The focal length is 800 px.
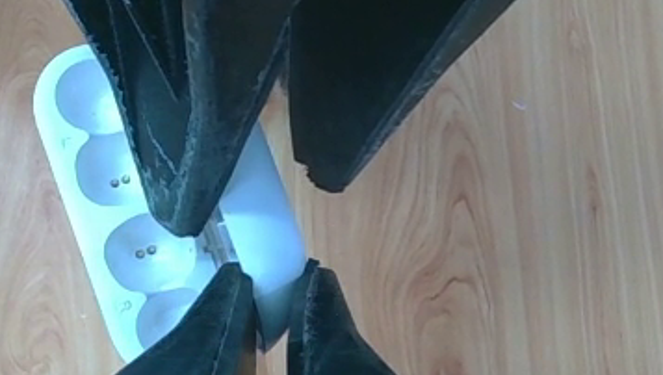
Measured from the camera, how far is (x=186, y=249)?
149mm

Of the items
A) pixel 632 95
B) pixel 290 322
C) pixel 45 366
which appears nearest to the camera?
pixel 290 322

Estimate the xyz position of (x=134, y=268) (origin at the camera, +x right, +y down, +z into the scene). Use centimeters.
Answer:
(-3.6, 1.5, 14.5)

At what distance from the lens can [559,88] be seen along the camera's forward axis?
417mm

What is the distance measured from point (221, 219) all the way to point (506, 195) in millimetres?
291

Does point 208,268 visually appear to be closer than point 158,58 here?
No

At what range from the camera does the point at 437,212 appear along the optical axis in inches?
15.73

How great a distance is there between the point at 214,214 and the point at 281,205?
0.038ft

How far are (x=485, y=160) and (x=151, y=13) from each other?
1.030 feet

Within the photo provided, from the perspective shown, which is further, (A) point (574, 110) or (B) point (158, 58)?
(A) point (574, 110)

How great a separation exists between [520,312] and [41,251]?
0.235 metres

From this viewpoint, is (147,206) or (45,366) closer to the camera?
(147,206)

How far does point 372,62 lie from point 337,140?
0.072ft

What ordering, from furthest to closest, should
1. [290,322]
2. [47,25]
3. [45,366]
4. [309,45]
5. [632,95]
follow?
1. [632,95]
2. [47,25]
3. [45,366]
4. [309,45]
5. [290,322]

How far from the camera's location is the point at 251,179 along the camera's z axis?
0.137 metres

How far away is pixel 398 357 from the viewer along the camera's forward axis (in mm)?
387

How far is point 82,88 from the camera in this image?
151 mm

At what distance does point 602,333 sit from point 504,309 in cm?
5.1

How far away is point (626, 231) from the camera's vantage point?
1.340ft

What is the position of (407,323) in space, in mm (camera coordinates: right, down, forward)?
(37, 66, 389)

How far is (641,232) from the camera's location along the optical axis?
16.10 inches

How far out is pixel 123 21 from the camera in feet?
0.395

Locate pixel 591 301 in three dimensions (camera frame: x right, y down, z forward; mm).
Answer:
(129, 57, 401)
